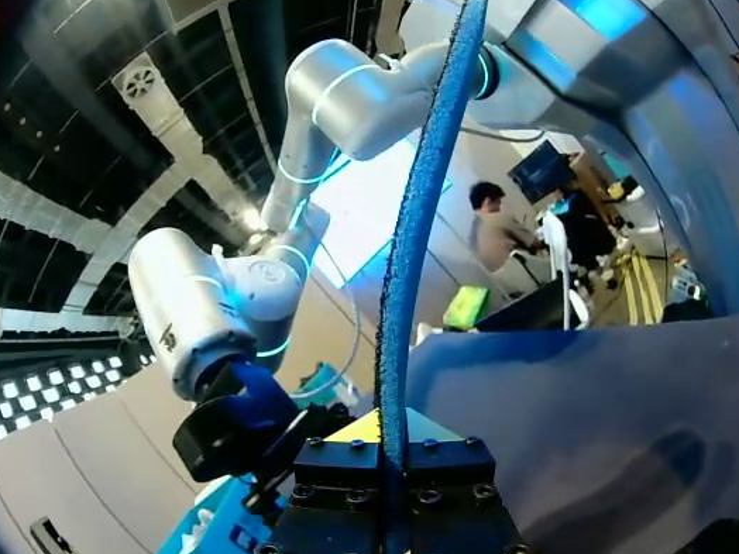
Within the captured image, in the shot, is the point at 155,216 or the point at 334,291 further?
the point at 155,216

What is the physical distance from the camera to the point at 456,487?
0.211 ft

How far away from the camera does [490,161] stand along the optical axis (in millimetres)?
2421

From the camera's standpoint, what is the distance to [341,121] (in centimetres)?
33.5

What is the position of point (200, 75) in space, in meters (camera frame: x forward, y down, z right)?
(2.976, -2.853, -2.426)

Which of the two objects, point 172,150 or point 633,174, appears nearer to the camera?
point 633,174

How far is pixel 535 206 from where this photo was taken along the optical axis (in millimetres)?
2328

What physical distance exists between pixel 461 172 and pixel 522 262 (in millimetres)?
1088

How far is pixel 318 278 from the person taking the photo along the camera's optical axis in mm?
2336

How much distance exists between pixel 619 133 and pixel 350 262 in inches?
70.55

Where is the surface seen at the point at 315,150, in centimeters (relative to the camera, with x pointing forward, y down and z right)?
(43.7, -20.0, -8.8)

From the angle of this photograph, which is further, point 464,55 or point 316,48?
point 316,48

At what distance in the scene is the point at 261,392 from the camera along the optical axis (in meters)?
0.203

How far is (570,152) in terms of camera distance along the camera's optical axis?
227.9 centimetres

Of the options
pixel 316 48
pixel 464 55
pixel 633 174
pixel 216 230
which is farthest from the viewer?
pixel 216 230

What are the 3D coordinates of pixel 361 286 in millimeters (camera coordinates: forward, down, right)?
(2233, 74, -58)

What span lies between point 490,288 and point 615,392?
1.852 metres

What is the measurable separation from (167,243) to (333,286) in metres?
2.069

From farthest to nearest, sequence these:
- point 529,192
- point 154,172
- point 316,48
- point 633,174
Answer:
point 154,172 > point 529,192 > point 633,174 > point 316,48

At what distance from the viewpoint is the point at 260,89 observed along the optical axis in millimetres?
3894

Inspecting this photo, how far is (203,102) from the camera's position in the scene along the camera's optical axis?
11.032 ft

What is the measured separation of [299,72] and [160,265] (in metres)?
0.299
